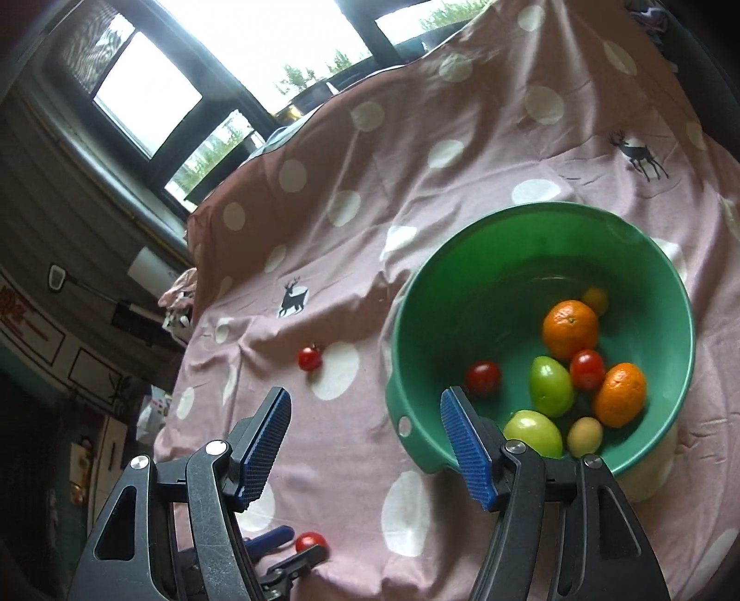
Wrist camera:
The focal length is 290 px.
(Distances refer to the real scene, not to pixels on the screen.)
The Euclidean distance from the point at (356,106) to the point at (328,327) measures 43 cm.
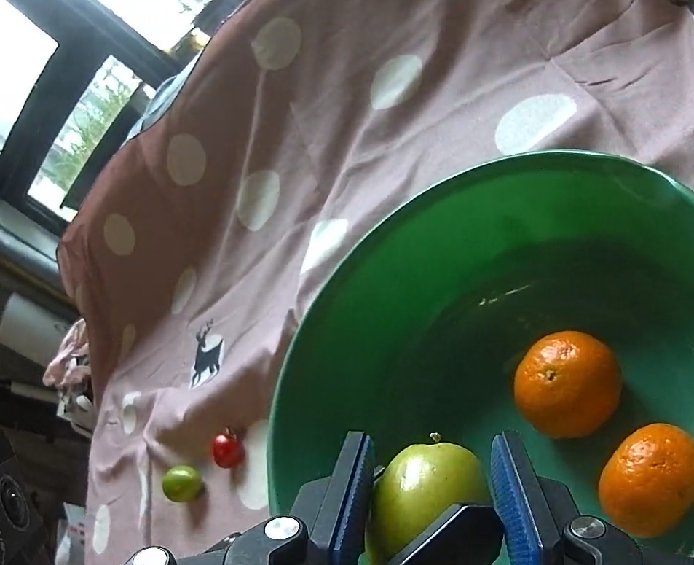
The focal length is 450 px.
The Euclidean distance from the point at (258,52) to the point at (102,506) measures 63 cm.
